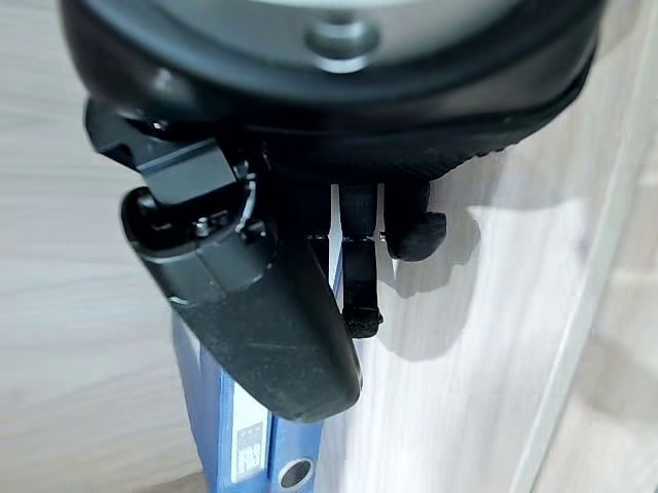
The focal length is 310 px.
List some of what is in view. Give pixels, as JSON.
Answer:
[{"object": "blue folder", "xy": [216, 432]}, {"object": "pale wooden cabinet wall", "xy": [494, 307]}]

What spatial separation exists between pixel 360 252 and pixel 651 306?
93 millimetres

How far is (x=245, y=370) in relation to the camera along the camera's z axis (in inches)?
2.96

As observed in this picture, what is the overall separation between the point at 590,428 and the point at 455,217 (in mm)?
84

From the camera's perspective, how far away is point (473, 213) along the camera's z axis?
0.396 ft

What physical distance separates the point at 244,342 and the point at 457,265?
95 mm

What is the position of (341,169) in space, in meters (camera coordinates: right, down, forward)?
(0.004, -0.022, 0.077)

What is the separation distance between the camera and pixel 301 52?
0.049 m

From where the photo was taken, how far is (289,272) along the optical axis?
6.5 centimetres

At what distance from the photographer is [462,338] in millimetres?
131

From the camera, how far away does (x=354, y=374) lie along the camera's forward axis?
0.289ft

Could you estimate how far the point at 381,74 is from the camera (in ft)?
0.159

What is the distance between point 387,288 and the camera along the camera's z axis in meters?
0.164

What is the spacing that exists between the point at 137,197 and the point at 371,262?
0.093 m

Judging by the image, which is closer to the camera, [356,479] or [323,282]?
[323,282]

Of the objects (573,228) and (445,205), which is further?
(445,205)

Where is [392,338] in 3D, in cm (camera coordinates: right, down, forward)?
(3.4, 4.2, 16.4)

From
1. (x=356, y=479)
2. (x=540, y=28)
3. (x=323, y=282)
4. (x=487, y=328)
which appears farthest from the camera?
(x=356, y=479)
